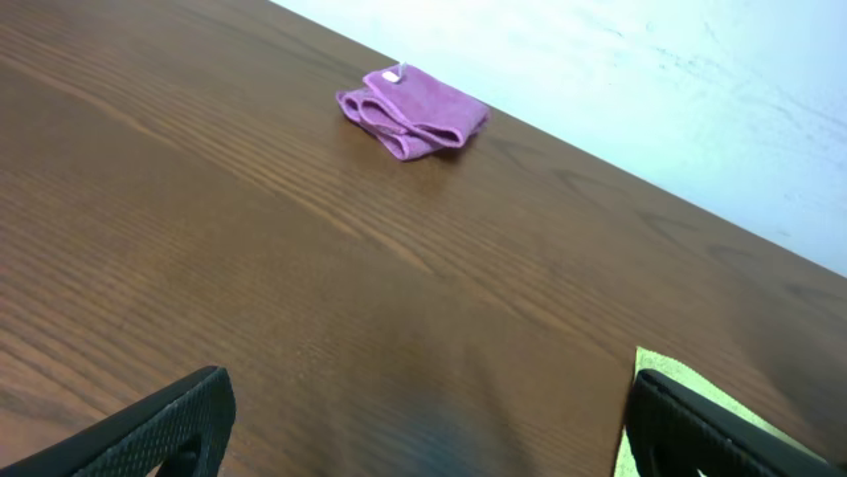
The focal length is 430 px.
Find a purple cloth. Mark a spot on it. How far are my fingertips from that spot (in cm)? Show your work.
Where the fingertips would meet: at (422, 391), depth ≈ 9.5 cm
Purple cloth: at (421, 117), depth ≈ 42.8 cm
Ahead = object depth − fingertip depth = 42.8 − 9.5 = 33.3 cm
Right of the fingertips ≈ -0.4 cm
Down from the fingertips ≈ -15.5 cm
Total distance = √(ahead² + right² + down²) = √(33.3² + (-0.4)² + (-15.5)²) = 36.7 cm
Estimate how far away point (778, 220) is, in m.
0.583
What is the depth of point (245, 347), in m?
0.241
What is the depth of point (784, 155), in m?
0.541
